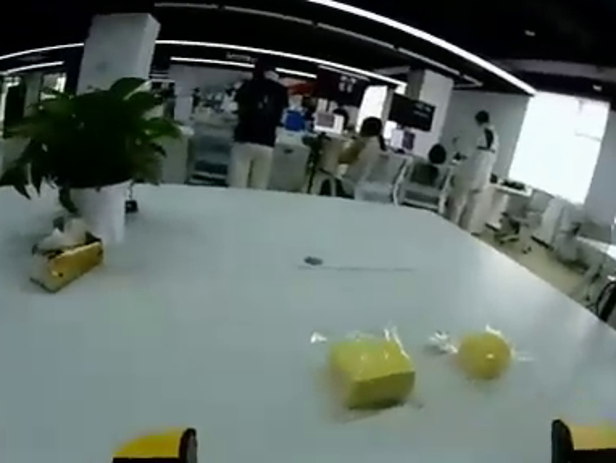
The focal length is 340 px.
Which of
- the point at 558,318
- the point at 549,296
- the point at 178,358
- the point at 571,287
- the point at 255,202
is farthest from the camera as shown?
the point at 571,287

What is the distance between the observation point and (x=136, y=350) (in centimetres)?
36.8

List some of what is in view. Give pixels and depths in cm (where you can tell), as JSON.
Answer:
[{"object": "potted plant", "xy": [89, 150]}, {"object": "white table", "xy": [45, 368]}, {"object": "small yellow box", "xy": [65, 262]}, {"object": "square block", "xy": [370, 370], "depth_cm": 34.7}, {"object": "rounder block", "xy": [484, 354], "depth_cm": 40.4}]

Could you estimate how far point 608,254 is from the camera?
5.276ft

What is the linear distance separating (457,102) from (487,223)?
3180 millimetres

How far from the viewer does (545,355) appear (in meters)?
0.461

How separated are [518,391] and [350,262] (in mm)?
440

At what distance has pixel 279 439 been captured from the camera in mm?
286

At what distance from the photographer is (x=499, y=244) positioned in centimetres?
416.6

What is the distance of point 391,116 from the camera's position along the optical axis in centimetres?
369.3

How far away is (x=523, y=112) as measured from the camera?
16.277 ft

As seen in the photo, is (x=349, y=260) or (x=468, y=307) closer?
(x=468, y=307)

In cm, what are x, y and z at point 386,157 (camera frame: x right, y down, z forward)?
(63.2, -62.6, 275.2)

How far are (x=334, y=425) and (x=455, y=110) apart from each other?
7.394 meters

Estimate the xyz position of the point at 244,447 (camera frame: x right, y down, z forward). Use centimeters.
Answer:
(-6.9, 19.6, 27.0)

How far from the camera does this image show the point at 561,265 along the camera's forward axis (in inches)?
150.31

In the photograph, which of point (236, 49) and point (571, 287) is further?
point (236, 49)

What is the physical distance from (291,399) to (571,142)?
5.872m
